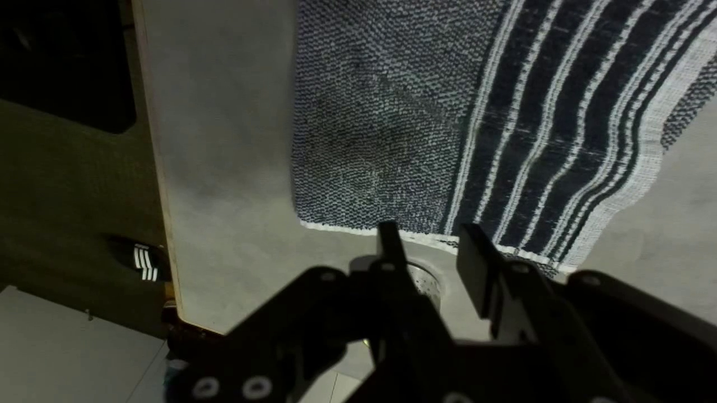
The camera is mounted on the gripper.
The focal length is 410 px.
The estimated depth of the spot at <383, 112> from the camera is 28.3 cm.
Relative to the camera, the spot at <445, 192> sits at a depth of 31.7 cm.
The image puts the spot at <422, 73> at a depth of 25.8 cm.
